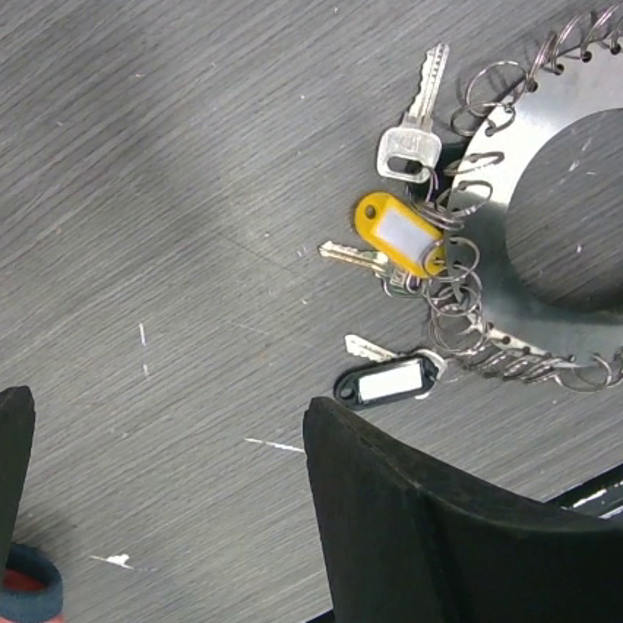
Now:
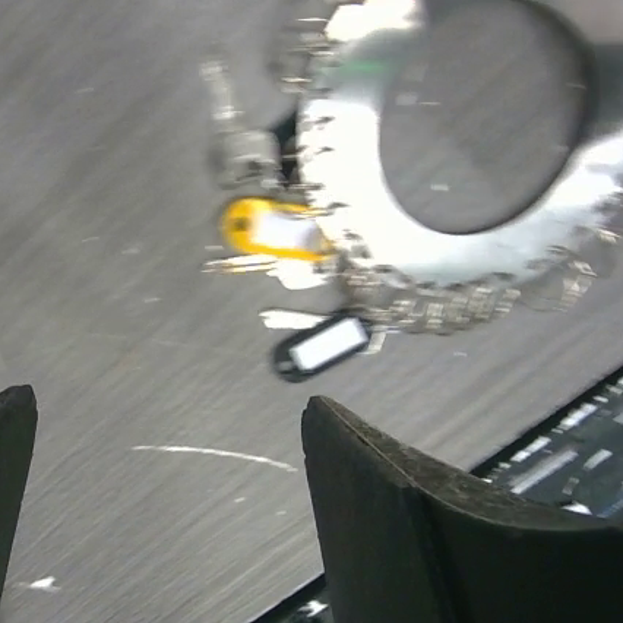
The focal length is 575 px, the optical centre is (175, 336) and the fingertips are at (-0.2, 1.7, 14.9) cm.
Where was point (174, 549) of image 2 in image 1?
[254, 542]
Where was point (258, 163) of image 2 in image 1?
[419, 163]
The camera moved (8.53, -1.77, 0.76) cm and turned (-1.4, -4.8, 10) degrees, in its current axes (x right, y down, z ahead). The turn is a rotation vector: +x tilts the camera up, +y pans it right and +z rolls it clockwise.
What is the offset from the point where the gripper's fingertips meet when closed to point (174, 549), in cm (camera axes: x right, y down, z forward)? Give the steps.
Same point in image 1: (254, 542)
Lens distortion: small
Without the rotation = (254, 542) rotated by (1.4, 4.8, -10) degrees = (337, 509)
Disparity in x = 337 - 174 = 163 px
Pixels from centre = 337 - 175 = 162 px
Depth = (focal length * move right - pixels from centre * move ahead) / disparity = (575 * 8.53 - 162 * 0.76) / 163 = (4904.75 - 123.12) / 163 = 4781.63 / 163 = 29.3 cm
Right of the camera = (x - centre x) * depth / focal length = (174 - 175) * 29.3 / 575 = -0.1 cm
Down from the camera = (y - centre y) * depth / focal length = (549 - 336) * 29.3 / 575 = 10.9 cm
Offset = (right, down, depth) - fingertips = (-0.1, 10.9, 29.3) - (-0.2, 1.7, 14.9) = (0.1, 9.2, 14.4) cm
Between the fingers? no
